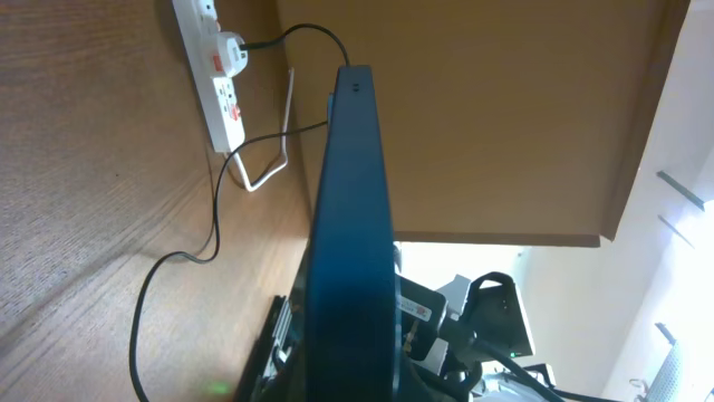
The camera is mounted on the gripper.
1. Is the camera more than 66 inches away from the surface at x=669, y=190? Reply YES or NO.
YES
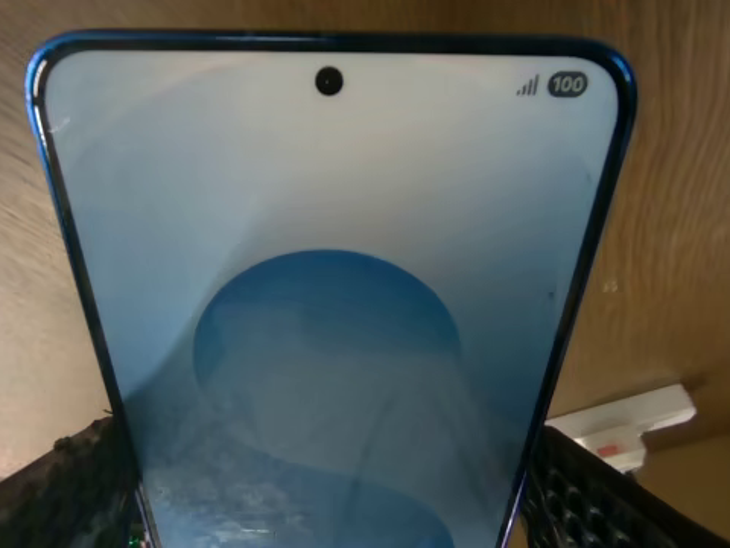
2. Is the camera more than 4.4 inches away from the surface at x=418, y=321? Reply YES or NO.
NO
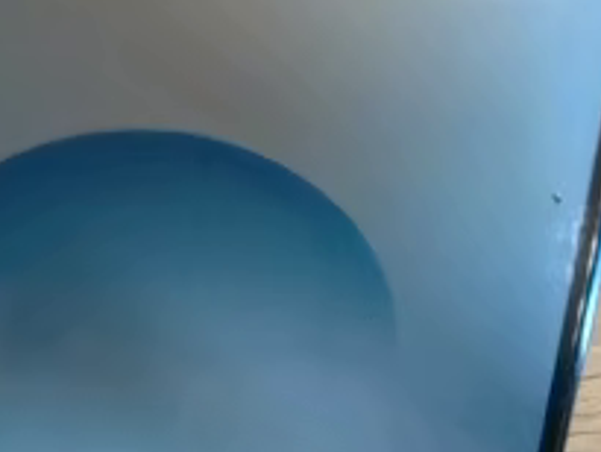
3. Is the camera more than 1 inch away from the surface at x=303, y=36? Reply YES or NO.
YES
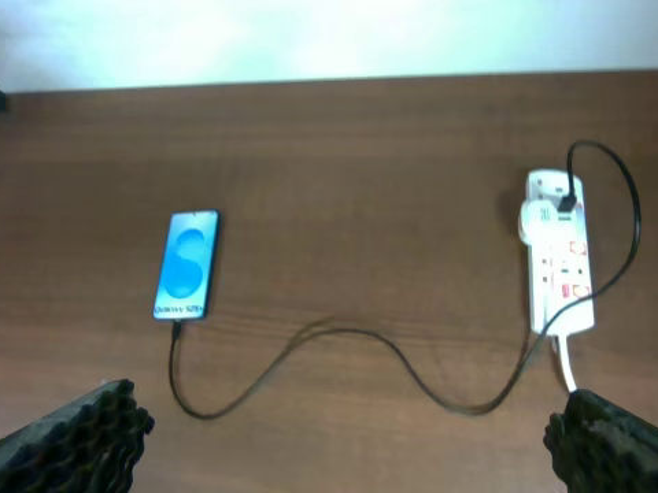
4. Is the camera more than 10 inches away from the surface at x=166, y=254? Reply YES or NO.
YES
